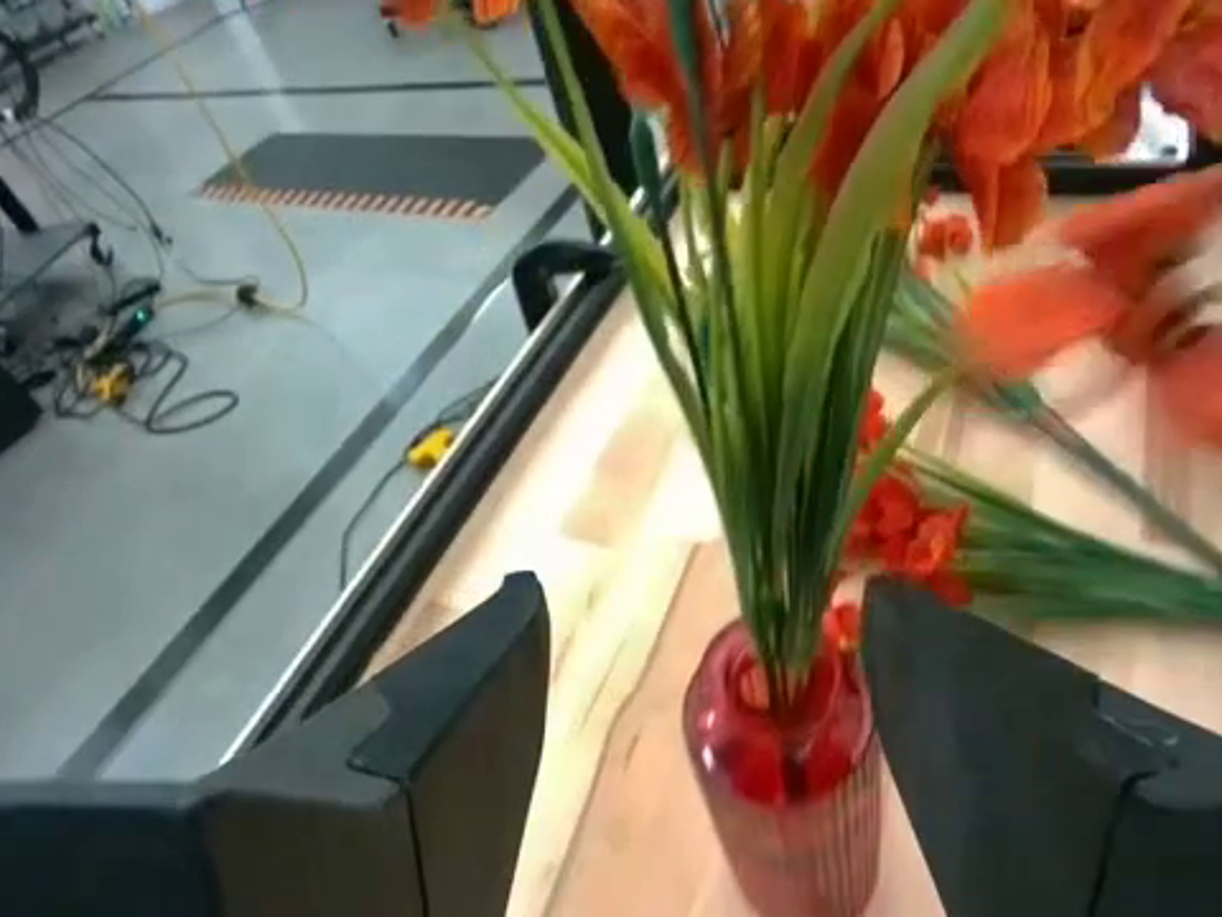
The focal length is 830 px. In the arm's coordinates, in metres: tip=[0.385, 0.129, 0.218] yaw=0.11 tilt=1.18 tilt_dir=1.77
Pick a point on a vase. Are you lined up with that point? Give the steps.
Vase: pixel (780, 755)
Where the gripper would land if lowered vertically: below the picture
Offset right in the picture ≈ 0.004 m
Offset up in the picture ≈ 0.033 m
Picture right, in the arm's axes = (cos(yaw), sin(yaw)) = (cos(0.11), sin(0.11)) = (0.994, 0.110)
Picture up, in the arm's axes = (-sin(yaw), cos(yaw)) = (-0.110, 0.994)
Move = offset right × picture right + offset up × picture up = 0.004 × (0.994, 0.110) + 0.033 × (-0.110, 0.994) = (0.000, 0.033) m
Target = tip + move = (0.385, 0.129) + (0.000, 0.033) = (0.385, 0.162) m
Distance to move = √(0.000² + 0.033²) = 0.033 m
Lined up (within 0.02 m)? 0.033 ≥ 0.02, so no
